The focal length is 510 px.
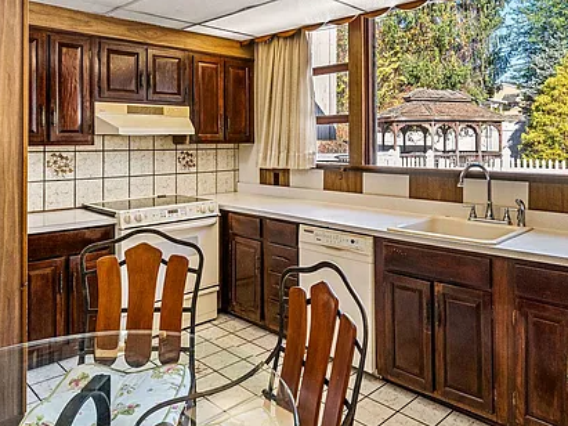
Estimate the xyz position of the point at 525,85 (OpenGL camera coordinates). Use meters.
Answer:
(1.50, 0.79, -3.02)

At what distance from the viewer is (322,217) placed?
347cm

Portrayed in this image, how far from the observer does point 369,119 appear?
384cm

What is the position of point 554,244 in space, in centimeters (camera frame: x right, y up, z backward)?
(135, -15, -252)

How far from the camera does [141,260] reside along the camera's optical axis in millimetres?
2580

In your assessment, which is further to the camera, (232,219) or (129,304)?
(232,219)

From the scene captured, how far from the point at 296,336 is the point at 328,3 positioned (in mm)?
2415

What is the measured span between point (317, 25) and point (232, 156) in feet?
5.25

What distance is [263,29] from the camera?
4.13m

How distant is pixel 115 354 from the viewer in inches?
92.0

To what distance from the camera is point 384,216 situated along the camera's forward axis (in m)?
3.54

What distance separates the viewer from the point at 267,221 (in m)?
3.85

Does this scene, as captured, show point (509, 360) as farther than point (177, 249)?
No

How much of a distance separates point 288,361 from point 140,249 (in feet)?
3.41

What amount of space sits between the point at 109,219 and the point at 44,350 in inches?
53.8

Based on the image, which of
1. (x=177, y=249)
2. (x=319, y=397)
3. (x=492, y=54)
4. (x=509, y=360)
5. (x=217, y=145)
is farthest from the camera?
(x=217, y=145)

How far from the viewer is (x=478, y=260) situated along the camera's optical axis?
2.59 metres

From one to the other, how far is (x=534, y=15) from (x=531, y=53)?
223 mm

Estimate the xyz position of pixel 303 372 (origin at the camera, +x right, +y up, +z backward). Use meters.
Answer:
(0.07, -0.49, -1.69)

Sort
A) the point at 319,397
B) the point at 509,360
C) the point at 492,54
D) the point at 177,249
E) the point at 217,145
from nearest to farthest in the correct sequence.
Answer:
1. the point at 319,397
2. the point at 509,360
3. the point at 492,54
4. the point at 177,249
5. the point at 217,145

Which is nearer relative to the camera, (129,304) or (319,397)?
(319,397)

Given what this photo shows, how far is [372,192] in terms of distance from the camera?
386cm

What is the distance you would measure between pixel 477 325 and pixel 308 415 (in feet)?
4.49
